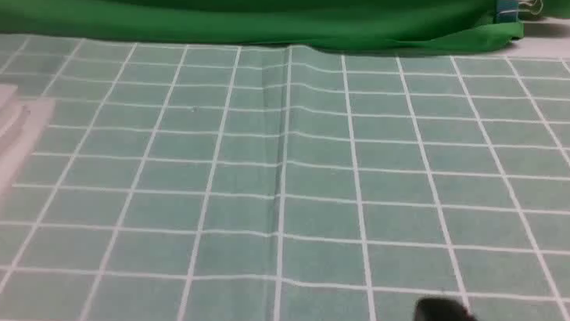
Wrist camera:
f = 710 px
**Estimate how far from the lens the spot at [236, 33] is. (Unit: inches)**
about 24.5 in

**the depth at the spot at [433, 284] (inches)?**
about 14.4 in

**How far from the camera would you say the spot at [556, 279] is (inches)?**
about 14.7 in

